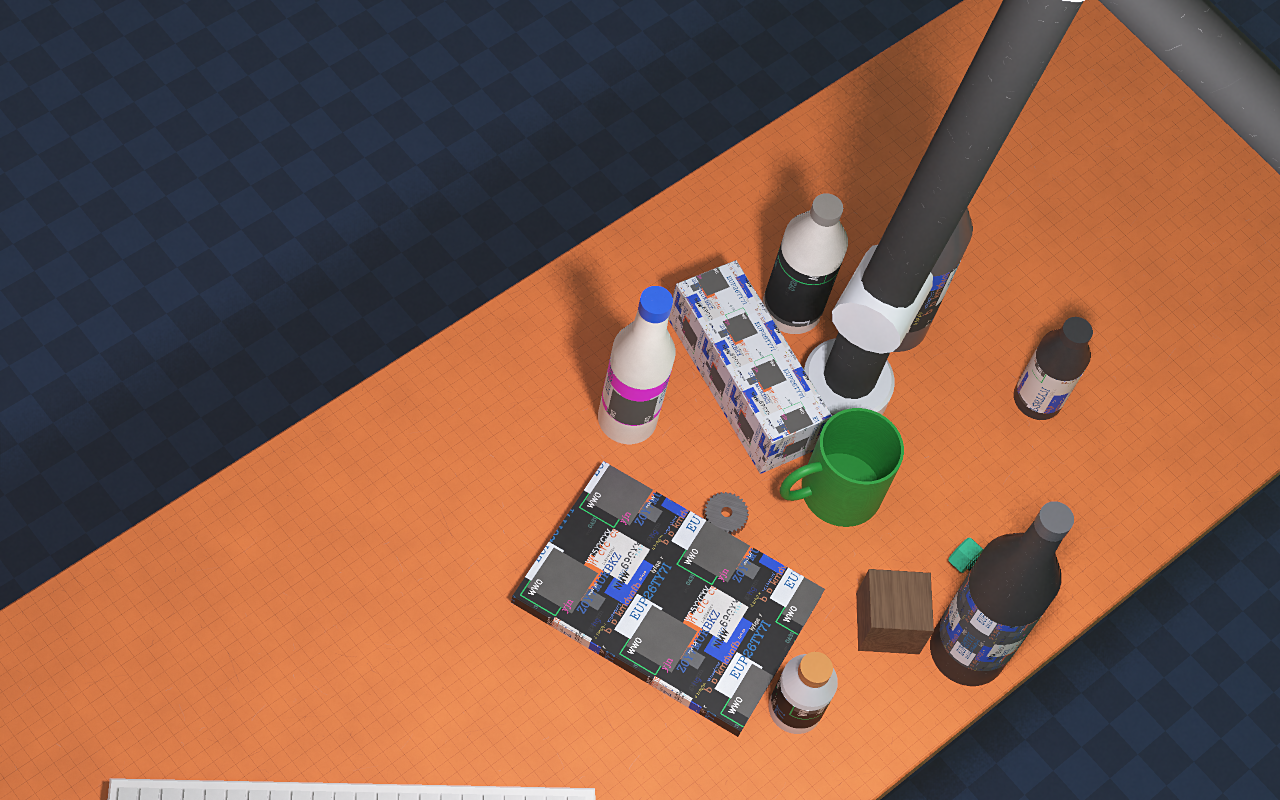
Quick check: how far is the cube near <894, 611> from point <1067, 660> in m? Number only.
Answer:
0.85
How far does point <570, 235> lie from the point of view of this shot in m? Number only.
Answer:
3.07
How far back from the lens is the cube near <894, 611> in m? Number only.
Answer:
2.08
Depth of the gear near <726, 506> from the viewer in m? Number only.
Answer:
2.16
